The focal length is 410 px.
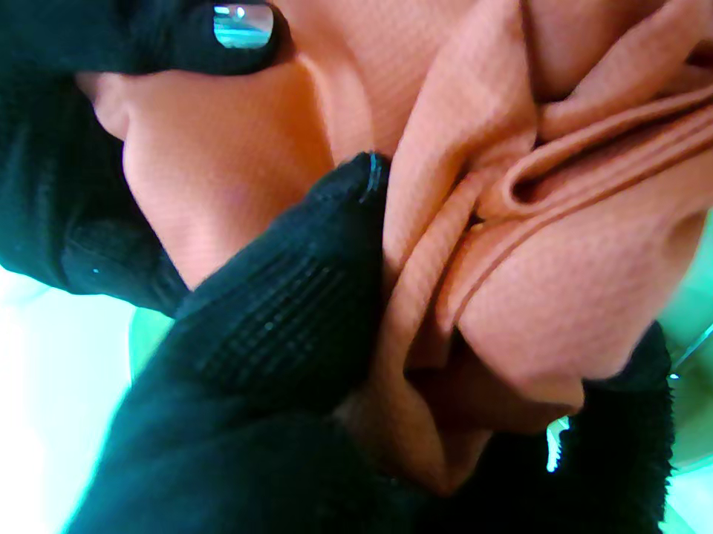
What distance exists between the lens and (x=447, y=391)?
3.06 inches

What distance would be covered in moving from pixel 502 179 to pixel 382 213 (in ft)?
0.074

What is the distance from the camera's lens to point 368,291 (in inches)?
2.94

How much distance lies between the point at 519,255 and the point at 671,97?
3.2cm

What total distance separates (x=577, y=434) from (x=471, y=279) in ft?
0.195

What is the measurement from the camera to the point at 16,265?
12.3cm

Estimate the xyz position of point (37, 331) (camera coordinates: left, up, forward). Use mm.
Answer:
(308, -63, 401)

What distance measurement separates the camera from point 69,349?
38.1cm

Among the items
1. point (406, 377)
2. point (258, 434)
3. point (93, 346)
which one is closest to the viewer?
point (258, 434)

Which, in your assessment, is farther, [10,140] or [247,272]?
[10,140]

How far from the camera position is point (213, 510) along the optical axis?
49mm

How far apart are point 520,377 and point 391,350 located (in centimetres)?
2.3

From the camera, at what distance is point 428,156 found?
0.226ft

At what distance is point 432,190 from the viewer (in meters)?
0.070

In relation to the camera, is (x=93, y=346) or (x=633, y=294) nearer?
(x=633, y=294)

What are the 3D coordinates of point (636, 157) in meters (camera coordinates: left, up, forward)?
(-0.042, 0.016, 0.059)

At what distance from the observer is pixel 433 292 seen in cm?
7.4

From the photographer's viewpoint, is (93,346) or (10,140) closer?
(10,140)

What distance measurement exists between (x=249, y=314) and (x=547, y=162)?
0.179 ft

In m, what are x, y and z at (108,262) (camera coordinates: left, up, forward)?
(0.071, 0.001, 0.119)

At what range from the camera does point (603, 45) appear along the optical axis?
0.204 ft

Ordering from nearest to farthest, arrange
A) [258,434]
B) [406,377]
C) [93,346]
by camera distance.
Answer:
[258,434], [406,377], [93,346]
